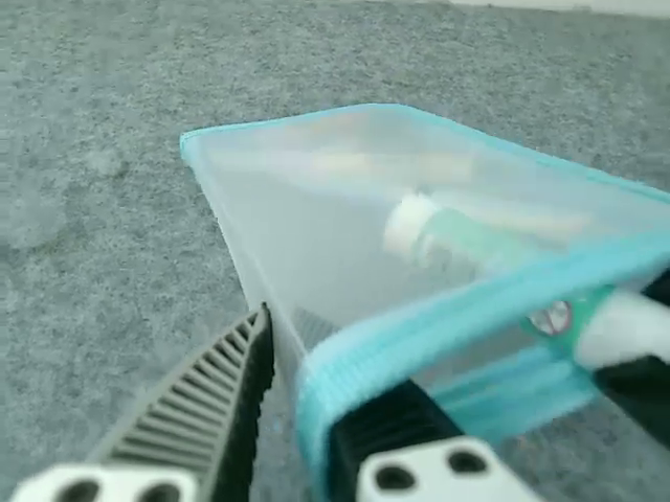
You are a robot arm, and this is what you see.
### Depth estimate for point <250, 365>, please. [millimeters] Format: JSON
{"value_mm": 108}

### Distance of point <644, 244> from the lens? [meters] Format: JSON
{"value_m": 0.118}

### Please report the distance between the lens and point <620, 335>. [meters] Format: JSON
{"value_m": 0.116}

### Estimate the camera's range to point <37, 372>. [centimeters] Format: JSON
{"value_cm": 18.2}

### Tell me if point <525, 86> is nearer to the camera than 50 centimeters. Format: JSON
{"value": true}

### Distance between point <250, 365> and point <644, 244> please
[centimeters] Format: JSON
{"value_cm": 10.1}

